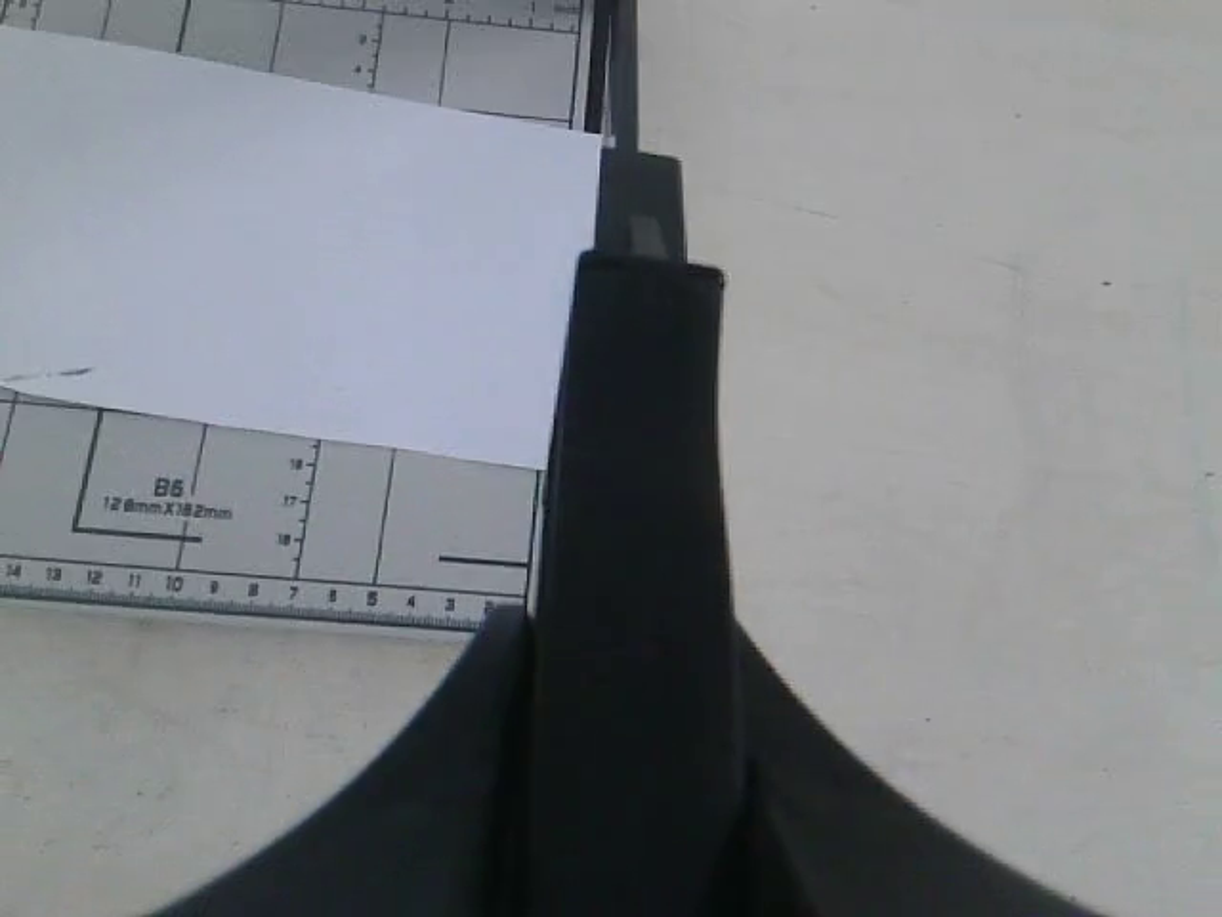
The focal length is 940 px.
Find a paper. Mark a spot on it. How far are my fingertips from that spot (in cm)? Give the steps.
Where the fingertips would meet: at (603, 667), depth: about 12.0 cm
Paper: at (239, 247), depth: about 27.3 cm
Ahead = object depth - fingertip depth = 27.3 - 12.0 = 15.3 cm
Right of the fingertips: about -10.6 cm
Down from the fingertips: about -8.1 cm
Straight-line distance = sqrt(ahead^2 + right^2 + down^2) = sqrt(15.3^2 + (-10.6)^2 + (-8.1)^2) = 20.3 cm
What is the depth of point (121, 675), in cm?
27.6
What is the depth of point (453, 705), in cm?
8.2
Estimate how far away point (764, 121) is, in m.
0.336
